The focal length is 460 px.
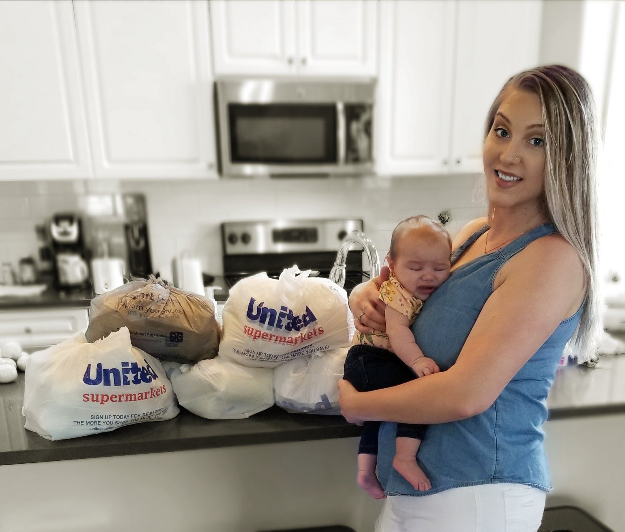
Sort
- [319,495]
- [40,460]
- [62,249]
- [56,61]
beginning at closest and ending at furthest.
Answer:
[40,460] < [319,495] < [56,61] < [62,249]

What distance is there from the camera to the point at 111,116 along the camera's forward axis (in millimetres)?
2453

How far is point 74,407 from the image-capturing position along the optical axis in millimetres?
921

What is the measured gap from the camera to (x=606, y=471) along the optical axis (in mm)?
1261

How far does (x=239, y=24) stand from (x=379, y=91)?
0.83m

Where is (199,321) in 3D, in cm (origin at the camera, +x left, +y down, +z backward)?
(25, 12, -101)

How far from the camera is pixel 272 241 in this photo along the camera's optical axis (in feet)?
9.68

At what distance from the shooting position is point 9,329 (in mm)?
2457

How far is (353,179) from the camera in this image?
3014 mm

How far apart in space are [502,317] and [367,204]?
2.34m

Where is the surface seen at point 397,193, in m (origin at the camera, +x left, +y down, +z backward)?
(-0.56, -0.48, -3.04)

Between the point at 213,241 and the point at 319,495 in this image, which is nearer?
the point at 319,495

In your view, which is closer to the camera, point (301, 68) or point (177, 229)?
point (301, 68)

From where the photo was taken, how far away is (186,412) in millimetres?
1068

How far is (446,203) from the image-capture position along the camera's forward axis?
3.05m

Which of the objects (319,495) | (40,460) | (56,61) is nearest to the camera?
(40,460)

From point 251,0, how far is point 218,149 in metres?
0.78

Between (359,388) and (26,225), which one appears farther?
(26,225)

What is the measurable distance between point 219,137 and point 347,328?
1.79m

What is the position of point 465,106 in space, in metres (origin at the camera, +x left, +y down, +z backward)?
(-0.89, -0.93, -2.69)

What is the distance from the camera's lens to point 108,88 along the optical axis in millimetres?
2422

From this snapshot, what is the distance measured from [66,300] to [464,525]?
90.6 inches

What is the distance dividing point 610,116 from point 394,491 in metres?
2.30
